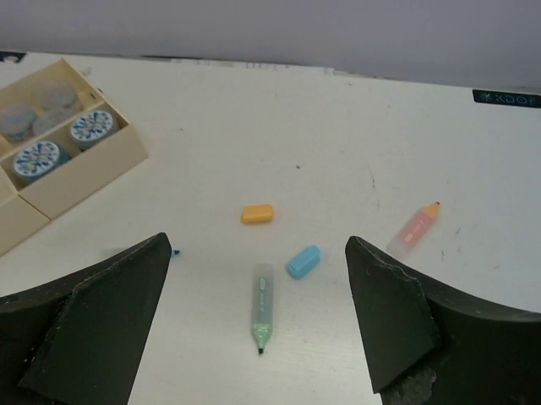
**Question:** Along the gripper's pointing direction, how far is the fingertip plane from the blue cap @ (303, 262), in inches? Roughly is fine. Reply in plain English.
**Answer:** Depth-wise, along the approach, the blue cap @ (303, 262) lies in front of the fingers by 5 in.

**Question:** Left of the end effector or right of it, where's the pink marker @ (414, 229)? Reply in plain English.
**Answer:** Relative to the end effector, the pink marker @ (414, 229) falls on the right.

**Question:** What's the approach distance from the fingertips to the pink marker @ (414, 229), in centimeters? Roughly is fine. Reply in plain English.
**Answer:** Measured along the approach axis, the fingertips are short of the pink marker @ (414, 229) by 17 cm.

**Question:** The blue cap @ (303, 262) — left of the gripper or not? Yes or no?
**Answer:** no

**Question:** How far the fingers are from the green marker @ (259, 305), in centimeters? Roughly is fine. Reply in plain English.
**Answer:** The distance separating the green marker @ (259, 305) from the fingertips is 25 cm.

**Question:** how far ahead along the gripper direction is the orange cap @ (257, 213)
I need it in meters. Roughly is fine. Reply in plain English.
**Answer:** Measured along the approach axis, the fingertips are short of the orange cap @ (257, 213) by 0.19 m.

